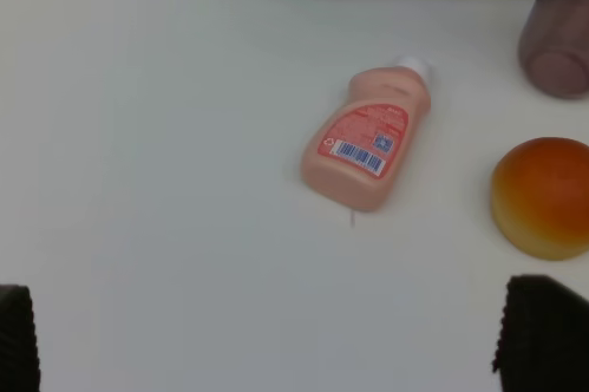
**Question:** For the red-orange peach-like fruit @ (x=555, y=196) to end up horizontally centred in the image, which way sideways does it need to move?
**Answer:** left

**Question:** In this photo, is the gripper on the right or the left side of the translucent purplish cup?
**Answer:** left

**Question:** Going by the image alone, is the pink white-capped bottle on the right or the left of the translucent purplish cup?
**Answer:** left

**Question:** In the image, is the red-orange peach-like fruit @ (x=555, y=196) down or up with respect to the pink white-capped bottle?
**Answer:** down

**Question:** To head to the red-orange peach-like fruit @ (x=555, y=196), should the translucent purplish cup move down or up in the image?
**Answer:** down

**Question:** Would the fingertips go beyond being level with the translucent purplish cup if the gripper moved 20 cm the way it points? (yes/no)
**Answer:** No

